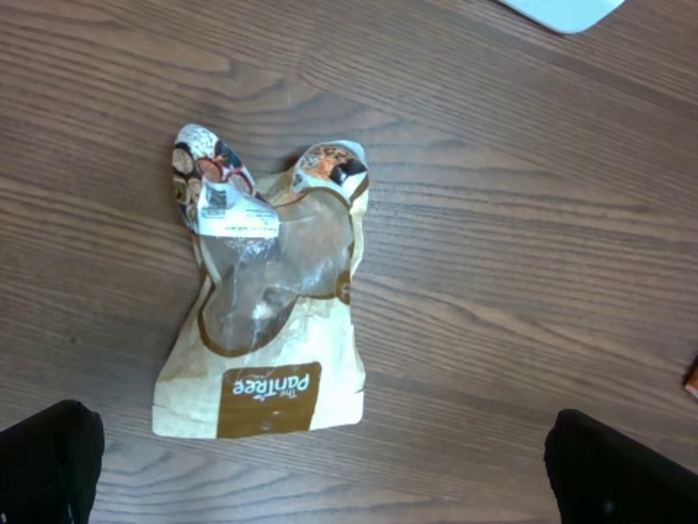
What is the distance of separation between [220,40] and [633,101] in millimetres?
337

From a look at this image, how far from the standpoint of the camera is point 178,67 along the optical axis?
1.051ft

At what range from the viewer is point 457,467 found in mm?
394

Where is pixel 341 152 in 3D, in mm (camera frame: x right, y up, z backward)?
(-6, 77, -334)

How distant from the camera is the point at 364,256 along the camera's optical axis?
1.184 feet

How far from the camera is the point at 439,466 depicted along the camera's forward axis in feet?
1.279

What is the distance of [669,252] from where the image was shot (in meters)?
0.425

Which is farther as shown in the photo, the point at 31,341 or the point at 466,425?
the point at 466,425

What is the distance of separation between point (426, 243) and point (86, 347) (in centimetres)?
26.1

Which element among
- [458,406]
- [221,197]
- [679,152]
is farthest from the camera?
[679,152]

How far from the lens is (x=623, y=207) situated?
0.411 meters

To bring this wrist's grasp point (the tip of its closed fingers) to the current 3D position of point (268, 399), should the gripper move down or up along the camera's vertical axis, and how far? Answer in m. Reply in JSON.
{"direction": "down", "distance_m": 0.060}

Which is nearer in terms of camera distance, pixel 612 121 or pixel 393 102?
pixel 393 102

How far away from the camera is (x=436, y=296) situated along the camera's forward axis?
1.239 feet

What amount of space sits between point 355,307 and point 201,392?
12.7 centimetres

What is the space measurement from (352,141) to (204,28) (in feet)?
0.428

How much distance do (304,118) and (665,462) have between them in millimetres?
312

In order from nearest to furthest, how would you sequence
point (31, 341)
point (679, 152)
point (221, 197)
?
point (221, 197) < point (31, 341) < point (679, 152)

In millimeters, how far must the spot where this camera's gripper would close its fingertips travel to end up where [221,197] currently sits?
212

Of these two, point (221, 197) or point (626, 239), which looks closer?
point (221, 197)

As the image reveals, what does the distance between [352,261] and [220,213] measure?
0.102m

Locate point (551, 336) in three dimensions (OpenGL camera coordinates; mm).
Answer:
(169, -63, -404)

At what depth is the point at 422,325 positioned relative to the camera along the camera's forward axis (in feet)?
1.236

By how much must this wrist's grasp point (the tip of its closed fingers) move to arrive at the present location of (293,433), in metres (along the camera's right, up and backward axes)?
(-0.037, -0.097, -0.264)

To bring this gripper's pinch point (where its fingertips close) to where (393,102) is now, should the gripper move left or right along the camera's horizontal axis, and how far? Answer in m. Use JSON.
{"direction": "right", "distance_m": 0.040}

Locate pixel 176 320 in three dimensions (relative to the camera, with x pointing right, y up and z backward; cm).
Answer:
(-12.4, -4.2, -33.3)

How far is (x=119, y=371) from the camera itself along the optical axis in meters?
0.326
